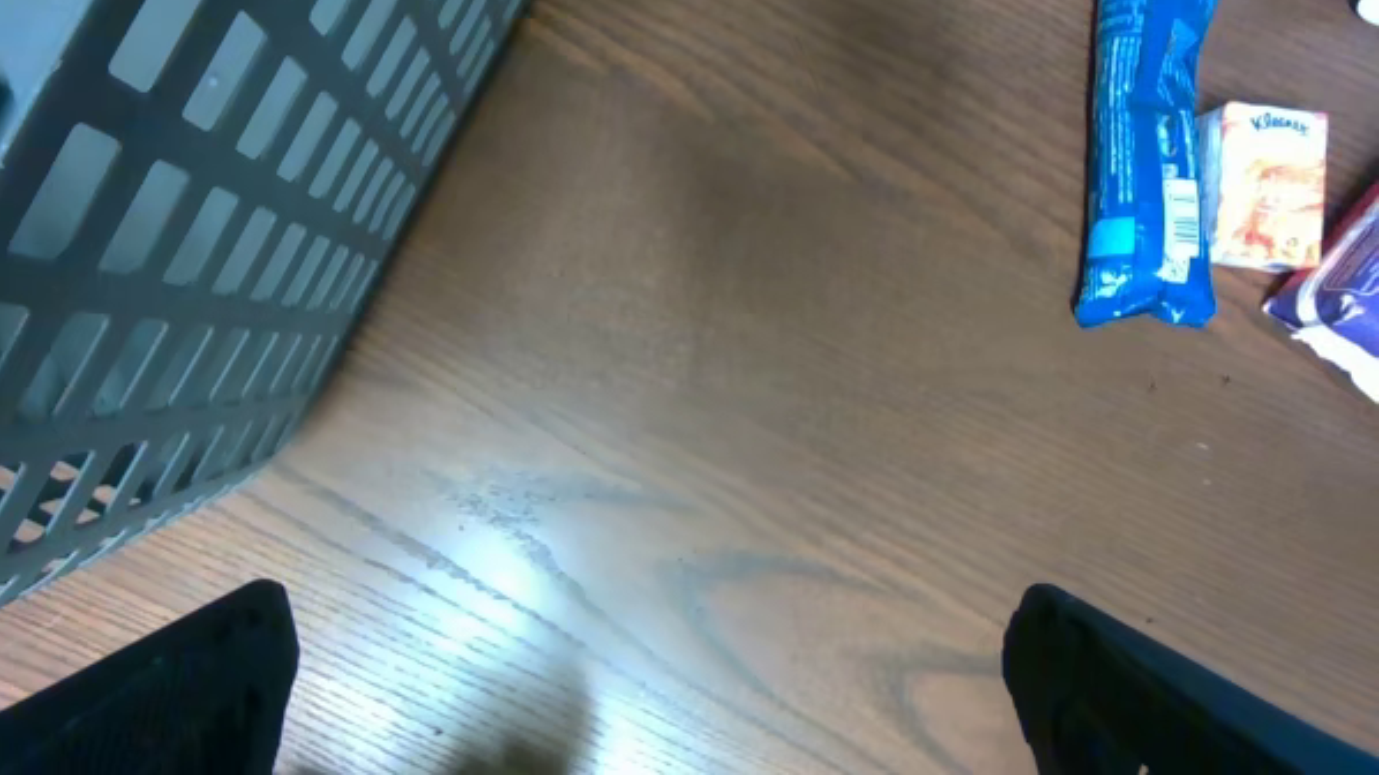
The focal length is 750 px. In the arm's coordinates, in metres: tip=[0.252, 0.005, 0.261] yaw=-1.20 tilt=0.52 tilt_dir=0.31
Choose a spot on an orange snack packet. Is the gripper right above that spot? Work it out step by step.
Orange snack packet: at (1264, 141)
Going straight down, the gripper lands at: (624, 467)
Offset right in the picture ≈ 0.302 m
Offset up in the picture ≈ 0.157 m
Picture right, in the arm's axes = (cos(yaw), sin(yaw)) = (cos(-1.20), sin(-1.20)) = (0.362, -0.932)
Picture up, in the arm's axes = (-sin(yaw), cos(yaw)) = (0.932, 0.362)
Move = offset right × picture right + offset up × picture up = 0.302 × (0.362, -0.932) + 0.157 × (0.932, 0.362) = (0.256, -0.225) m
Target = tip + move = (0.252, 0.005) + (0.256, -0.225) = (0.508, -0.220) m
Distance to move = √(0.256² + (-0.225)²) = 0.341 m
Lined up (within 0.02 m)? 0.341 ≥ 0.02, so no
